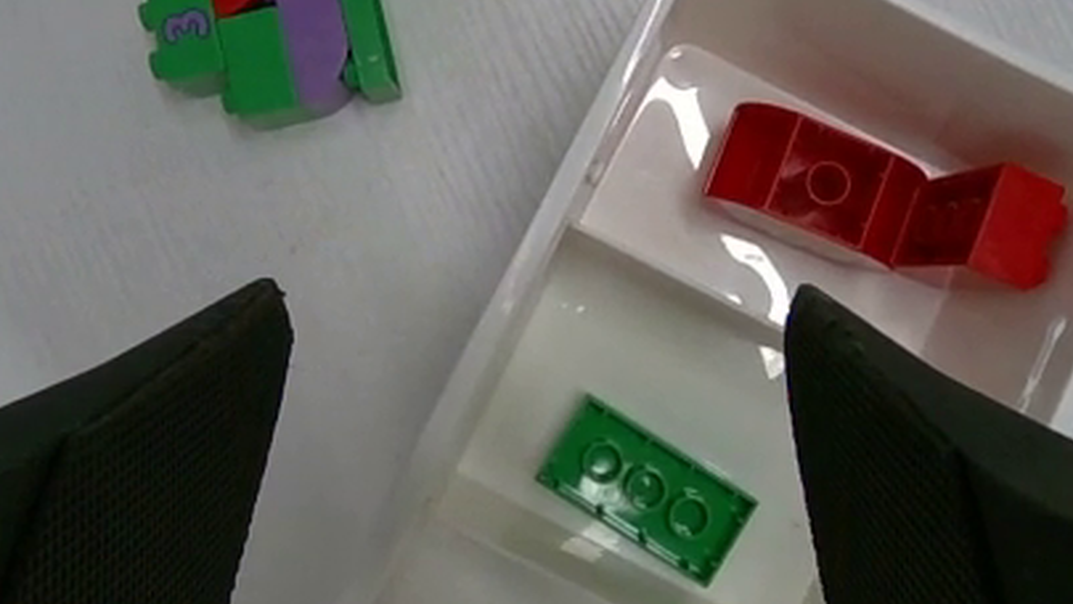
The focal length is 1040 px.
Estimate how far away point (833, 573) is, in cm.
12.2
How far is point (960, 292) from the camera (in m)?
0.34
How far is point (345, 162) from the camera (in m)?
0.35
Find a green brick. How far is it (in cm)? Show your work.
Position in the image: (608, 467)
Edge pixels: (562, 437), (732, 545)
Size in pixels = √((732 − 562)² + (545 − 437)²) = 201 px
True size ≈ 6.4 cm
Distance = focal length × true size / size in pixels = 1040 × 6.4 / 201 = 33.1 cm
